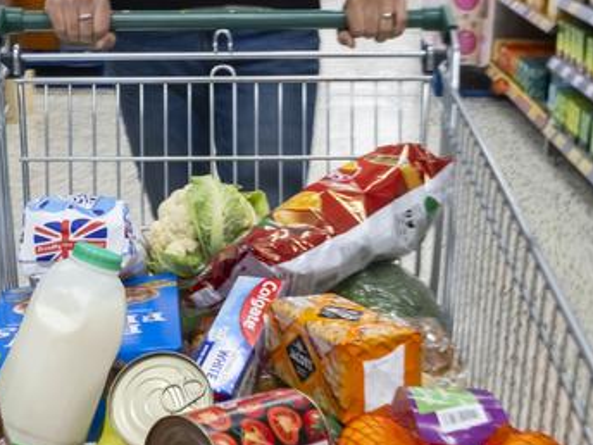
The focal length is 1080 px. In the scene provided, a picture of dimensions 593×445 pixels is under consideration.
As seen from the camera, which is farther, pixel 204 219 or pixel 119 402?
pixel 204 219

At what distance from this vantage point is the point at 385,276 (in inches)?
60.8

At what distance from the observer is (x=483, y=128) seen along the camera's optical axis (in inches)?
217

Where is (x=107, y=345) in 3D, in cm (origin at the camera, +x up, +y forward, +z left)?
(-13, 112, 20)

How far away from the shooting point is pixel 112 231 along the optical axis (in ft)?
5.02

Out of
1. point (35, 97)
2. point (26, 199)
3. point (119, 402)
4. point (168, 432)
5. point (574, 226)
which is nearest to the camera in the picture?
point (168, 432)

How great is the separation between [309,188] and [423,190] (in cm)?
16

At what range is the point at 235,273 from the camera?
145cm

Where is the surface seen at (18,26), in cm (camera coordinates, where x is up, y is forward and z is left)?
(30, 166, 43)

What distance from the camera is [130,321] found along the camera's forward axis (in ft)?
4.36

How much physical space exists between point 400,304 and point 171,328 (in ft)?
1.13

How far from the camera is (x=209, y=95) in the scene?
1852mm

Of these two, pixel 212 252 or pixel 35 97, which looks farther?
pixel 35 97

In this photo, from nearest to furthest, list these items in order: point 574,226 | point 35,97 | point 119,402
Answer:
point 119,402, point 574,226, point 35,97

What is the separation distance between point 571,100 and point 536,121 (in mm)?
403

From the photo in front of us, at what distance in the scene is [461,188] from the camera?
63.5 inches

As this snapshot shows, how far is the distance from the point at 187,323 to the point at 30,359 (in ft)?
1.36

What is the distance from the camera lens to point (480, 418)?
103 cm

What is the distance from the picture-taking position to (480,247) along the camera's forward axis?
4.74 feet

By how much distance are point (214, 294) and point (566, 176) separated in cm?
343

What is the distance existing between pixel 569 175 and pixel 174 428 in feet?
13.1

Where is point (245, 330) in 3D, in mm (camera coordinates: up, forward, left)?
(-130, 1293, 61)

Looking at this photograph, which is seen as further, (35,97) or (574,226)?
(35,97)
